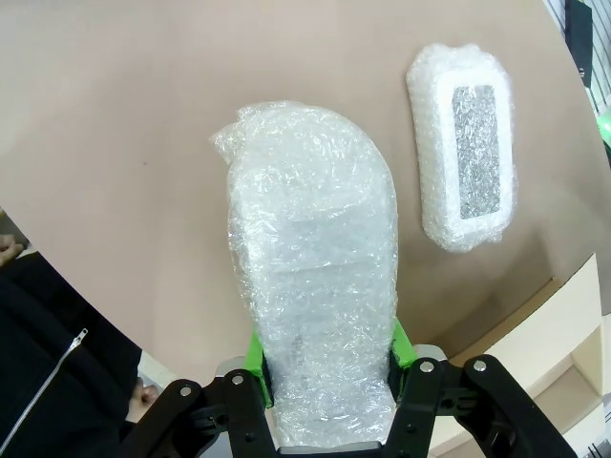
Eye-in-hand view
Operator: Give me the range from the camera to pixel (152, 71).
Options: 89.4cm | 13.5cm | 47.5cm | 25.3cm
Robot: 25.3cm
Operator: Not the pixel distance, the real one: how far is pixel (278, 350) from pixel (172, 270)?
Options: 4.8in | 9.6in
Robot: 9.6in
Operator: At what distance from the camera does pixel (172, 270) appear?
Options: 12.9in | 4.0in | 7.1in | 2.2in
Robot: 12.9in
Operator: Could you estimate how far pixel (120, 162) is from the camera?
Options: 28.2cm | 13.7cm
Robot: 28.2cm
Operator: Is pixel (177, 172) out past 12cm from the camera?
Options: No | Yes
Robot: Yes
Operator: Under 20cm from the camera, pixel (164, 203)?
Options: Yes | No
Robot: No
